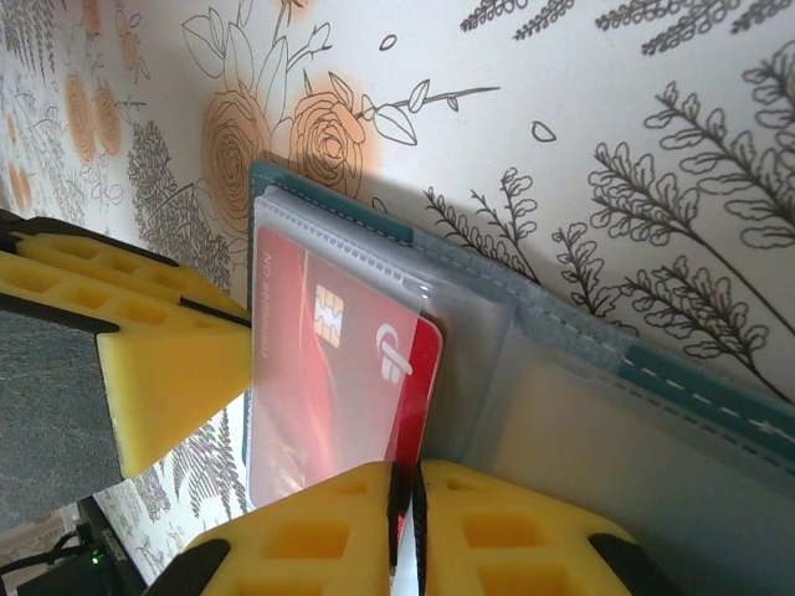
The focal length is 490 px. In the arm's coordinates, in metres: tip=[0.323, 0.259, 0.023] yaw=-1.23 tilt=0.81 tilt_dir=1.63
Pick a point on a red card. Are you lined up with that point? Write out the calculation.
Red card: pixel (334, 374)
Going straight down, the gripper lands at: (444, 459)
Gap right in the image ≈ -0.016 m
Gap up in the image ≈ 0.020 m
Image right, in the arm's axes = (cos(yaw), sin(yaw)) = (cos(-1.23), sin(-1.23)) = (0.334, -0.942)
Image up, in the arm's axes = (-sin(yaw), cos(yaw)) = (0.942, 0.334)
Move = gap right · image right + gap up · image up = -0.016 · (0.334, -0.942) + 0.020 · (0.942, 0.334) = (0.013, 0.022) m
New position = tip + move = (0.323, 0.259) + (0.013, 0.022) = (0.336, 0.281) m
Distance to move = √(0.013² + 0.022²) = 0.026 m
Lined up (within 0.02 m)? 0.026 ≥ 0.02, so no
